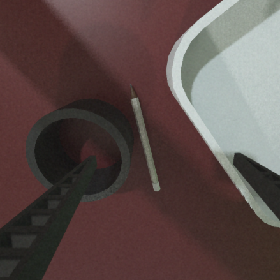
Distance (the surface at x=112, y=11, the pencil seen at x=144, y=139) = 12.3 cm
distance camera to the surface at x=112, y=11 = 15.7 cm
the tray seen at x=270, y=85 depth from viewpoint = 17.3 cm
